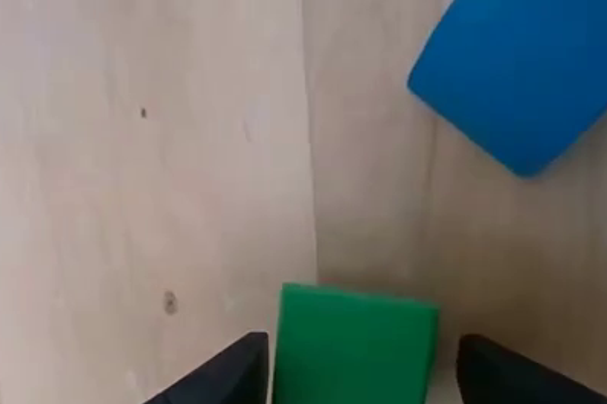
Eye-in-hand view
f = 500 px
If fog creeps into the image from the top edge, which of the green block located at [354, 352] or the blue block located at [529, 60] is swallowed first?
the blue block

If this image were a map with north pointing up, which of the green block located at [354, 352] or the blue block located at [529, 60] would lie further north?
the blue block

If this photo were flipped top-to-bottom, would the green block located at [354, 352] be to the right or left of the blue block located at [529, 60]?
left

If a robot told to pick up whichever of the green block located at [354, 352] or the blue block located at [529, 60] is on the right grabbed the wrong one, which did it grab?
the green block

